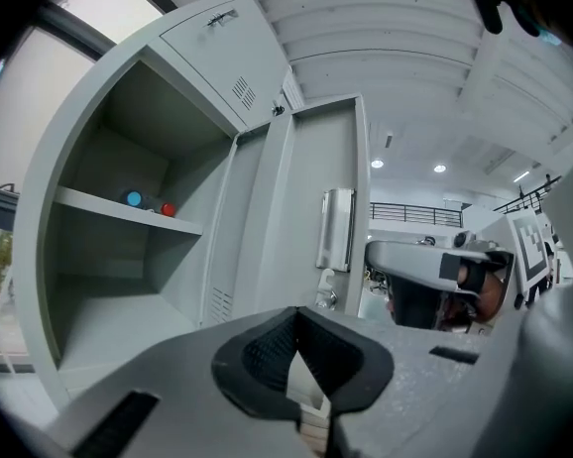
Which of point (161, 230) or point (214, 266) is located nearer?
point (214, 266)

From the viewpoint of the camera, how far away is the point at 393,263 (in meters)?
0.10

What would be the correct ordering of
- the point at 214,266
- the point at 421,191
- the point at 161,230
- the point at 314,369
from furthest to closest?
the point at 421,191, the point at 161,230, the point at 214,266, the point at 314,369

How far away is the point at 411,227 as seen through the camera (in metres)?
5.17

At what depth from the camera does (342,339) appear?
0.06m

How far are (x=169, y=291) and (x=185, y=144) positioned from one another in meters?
0.41

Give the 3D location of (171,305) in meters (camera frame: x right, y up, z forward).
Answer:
(-0.302, -0.197, 0.312)

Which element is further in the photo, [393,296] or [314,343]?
[393,296]

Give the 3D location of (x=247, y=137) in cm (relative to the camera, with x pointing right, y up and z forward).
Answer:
(-8.7, 20.1, 29.7)

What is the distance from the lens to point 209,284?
10.26 inches

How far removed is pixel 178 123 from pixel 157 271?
408mm

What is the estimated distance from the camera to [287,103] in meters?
0.47

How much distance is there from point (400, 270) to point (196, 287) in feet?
1.14

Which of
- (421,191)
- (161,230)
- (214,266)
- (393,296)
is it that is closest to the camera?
(393,296)

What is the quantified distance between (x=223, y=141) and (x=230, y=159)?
0.10 meters

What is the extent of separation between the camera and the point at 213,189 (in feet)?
1.04

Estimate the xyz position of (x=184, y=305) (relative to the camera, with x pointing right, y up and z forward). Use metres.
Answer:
(-0.240, -0.177, 0.291)

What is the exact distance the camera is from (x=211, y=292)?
10.07 inches

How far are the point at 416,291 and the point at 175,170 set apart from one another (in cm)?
64.9

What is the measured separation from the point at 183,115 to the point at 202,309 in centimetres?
40.1

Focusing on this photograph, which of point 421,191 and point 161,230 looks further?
point 421,191

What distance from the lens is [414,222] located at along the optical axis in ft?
16.86

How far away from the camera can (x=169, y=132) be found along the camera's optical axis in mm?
299
